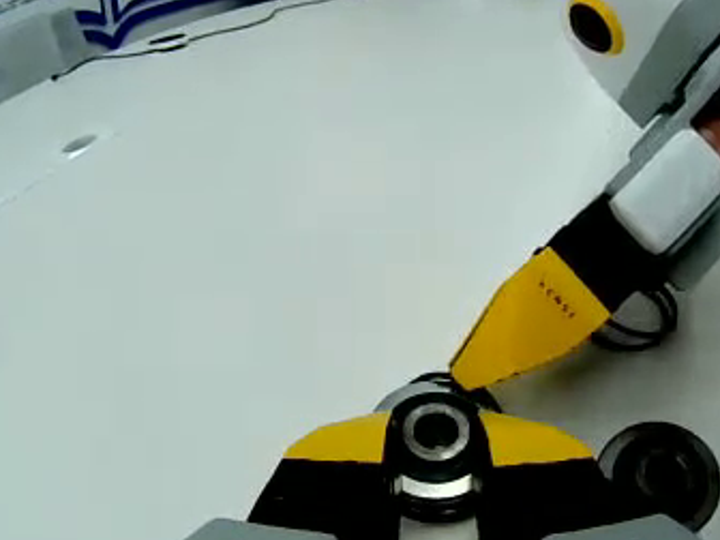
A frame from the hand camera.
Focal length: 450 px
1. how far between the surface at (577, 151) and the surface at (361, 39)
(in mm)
436
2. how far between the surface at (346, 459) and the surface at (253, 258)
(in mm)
153
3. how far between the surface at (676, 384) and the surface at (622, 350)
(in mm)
27
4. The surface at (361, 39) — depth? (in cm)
60.5
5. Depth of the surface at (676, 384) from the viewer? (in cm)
13.9
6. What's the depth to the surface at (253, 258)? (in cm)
22.8
